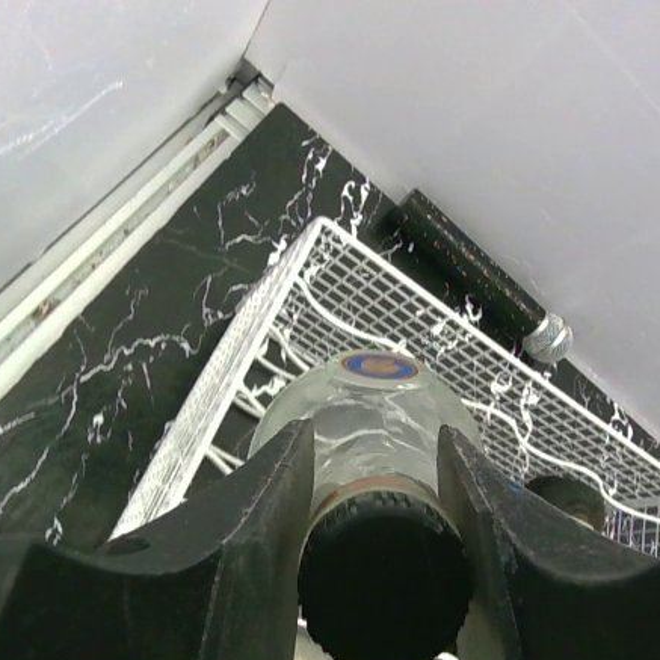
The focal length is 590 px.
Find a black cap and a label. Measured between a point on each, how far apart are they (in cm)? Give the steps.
Black cap: at (385, 574), depth ≈ 9.9 cm
Label: at (379, 366), depth ≈ 15.5 cm
Offset in the image plane ≈ 3.5 cm
Depth offset = 15.5 − 9.9 = 5.6 cm
Distance = √(offset in the image plane² + depth offset²) = √(3.5² + 5.6²) = 6.6 cm
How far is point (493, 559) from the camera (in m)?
0.080
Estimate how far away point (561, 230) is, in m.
0.567
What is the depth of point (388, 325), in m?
0.545
